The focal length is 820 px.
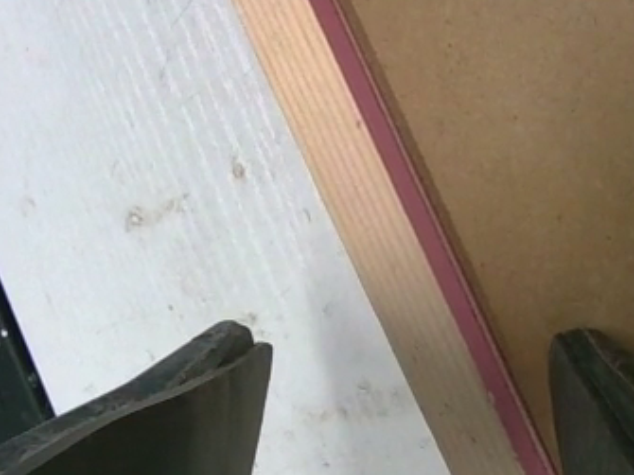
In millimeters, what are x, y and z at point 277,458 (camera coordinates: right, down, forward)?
(-9, 55, 206)

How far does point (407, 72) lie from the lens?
0.151 metres

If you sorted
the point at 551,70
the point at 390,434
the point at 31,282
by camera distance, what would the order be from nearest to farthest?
the point at 551,70 → the point at 390,434 → the point at 31,282

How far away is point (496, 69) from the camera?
0.142 metres

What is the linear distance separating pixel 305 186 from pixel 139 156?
0.158ft

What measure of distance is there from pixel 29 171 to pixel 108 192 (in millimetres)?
28

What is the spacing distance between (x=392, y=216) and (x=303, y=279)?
4.4 cm

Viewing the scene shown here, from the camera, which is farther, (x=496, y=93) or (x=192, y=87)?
(x=192, y=87)

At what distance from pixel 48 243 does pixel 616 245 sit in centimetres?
15.4

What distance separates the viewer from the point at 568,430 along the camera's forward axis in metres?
0.135

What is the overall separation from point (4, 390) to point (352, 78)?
0.165m

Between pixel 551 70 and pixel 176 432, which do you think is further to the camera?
pixel 551 70

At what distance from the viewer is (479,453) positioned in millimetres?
152

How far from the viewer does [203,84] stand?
188mm

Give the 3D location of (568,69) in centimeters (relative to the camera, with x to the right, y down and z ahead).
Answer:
(4.3, -2.8, 13.5)

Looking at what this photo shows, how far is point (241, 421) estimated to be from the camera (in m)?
0.138

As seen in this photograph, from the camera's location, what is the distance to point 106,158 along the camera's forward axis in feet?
0.691

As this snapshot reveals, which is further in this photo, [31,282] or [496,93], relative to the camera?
[31,282]

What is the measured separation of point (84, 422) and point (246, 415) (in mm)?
47

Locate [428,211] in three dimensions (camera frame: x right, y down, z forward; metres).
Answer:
(0.021, -0.005, 0.153)

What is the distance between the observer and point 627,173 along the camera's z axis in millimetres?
134

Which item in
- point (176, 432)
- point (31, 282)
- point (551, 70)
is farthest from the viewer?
point (31, 282)

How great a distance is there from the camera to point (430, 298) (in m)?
0.149
